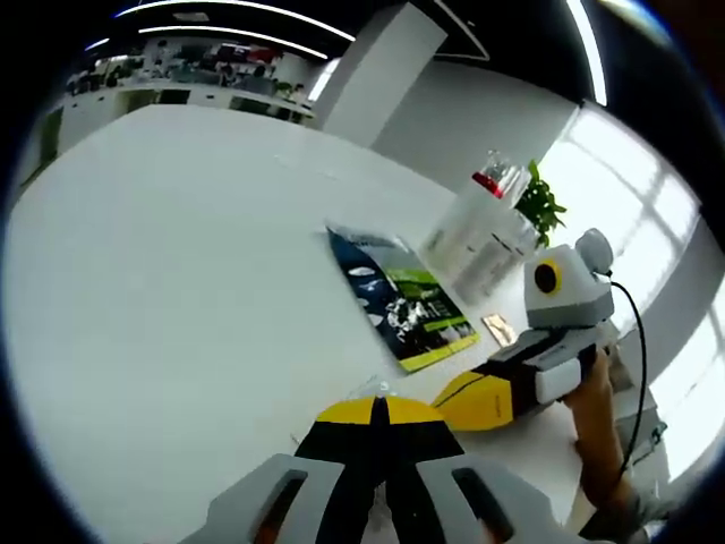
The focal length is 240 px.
The small gold sachet located at (499,329) lies at roughly 268 mm from the camera.
The green plant located at (544,193) is farther from the camera than the white table located at (171,249) by 599 mm.
Measured in 3D, the distance from the green plant located at (544,193) to the small gold sachet located at (499,329) is 798 mm.
Comparing the red cap located at (487,184) with the spot at pixel (370,105), the object at greater depth is the spot at pixel (370,105).
Between the spot at pixel (419,85) and the spot at pixel (559,192), the lens is nearest to the spot at pixel (559,192).
Out of the spot at pixel (386,340) and the spot at pixel (523,178), the one further from the camera is the spot at pixel (523,178).
From the camera's viewpoint, the farther of the spot at pixel (453,226) and the spot at pixel (510,139) is the spot at pixel (510,139).
